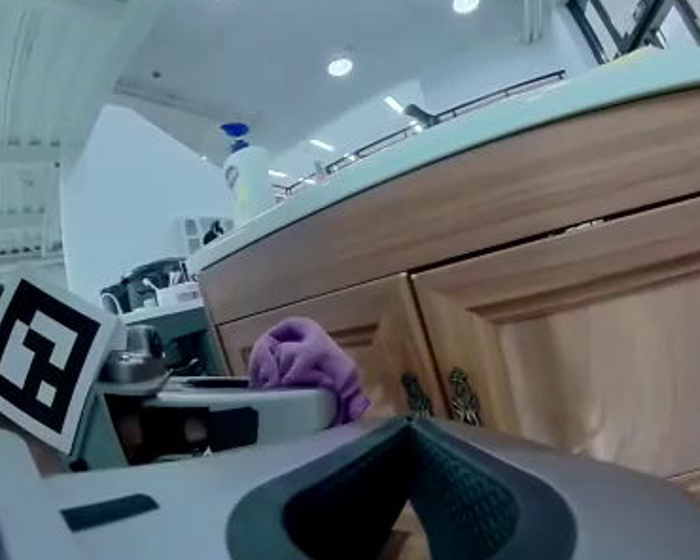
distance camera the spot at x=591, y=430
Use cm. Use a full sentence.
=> Looking through the camera, the spot at x=591, y=430 is about 15.6cm away.
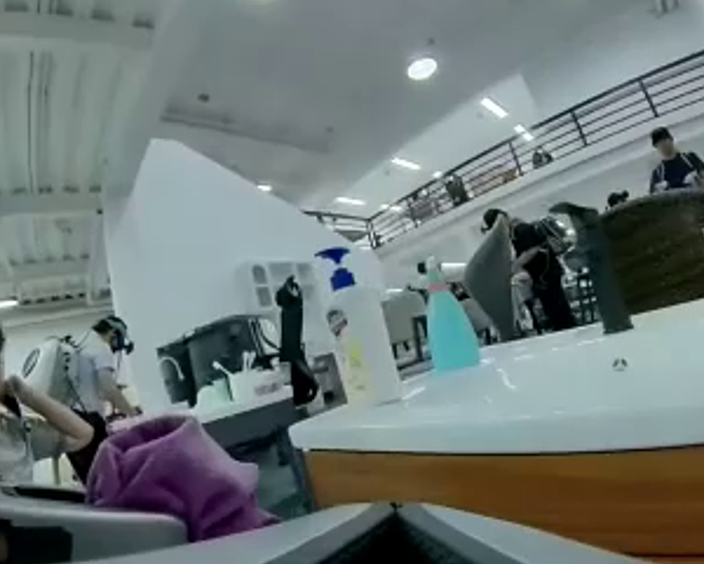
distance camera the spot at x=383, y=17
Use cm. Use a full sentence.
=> Looking through the camera, the spot at x=383, y=17 is about 419.5cm away.
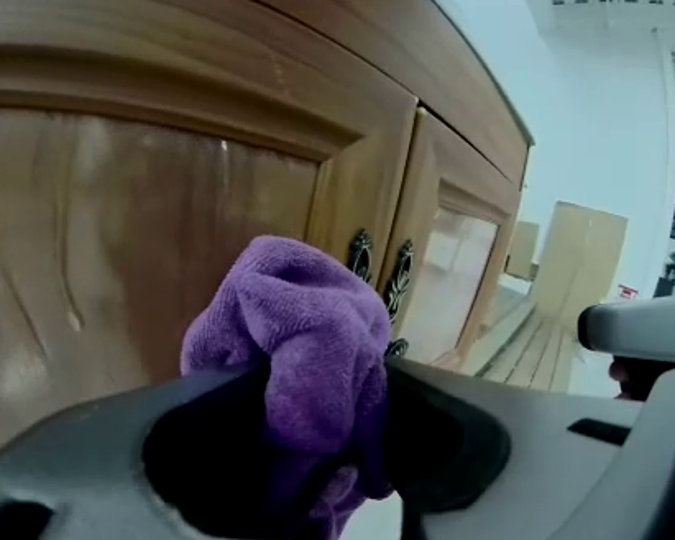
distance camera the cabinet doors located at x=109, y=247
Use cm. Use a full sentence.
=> Looking through the camera, the cabinet doors located at x=109, y=247 is about 6.7cm away.
